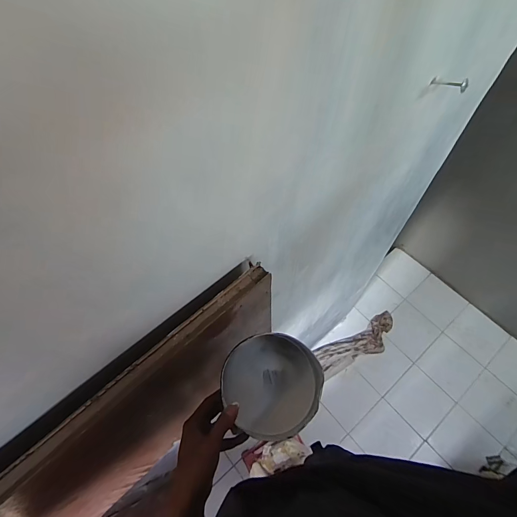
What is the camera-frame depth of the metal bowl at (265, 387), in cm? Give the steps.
Opposite edges: (272, 332), (272, 442)
Physical size across the view ≈ 16.6 cm
Apparent size = 442 - 332 = 110 px
Focal length ≈ 320 px
Depth = focal length · physical size / apparent size = 320 · 16.6 / 110 = 48.3 cm
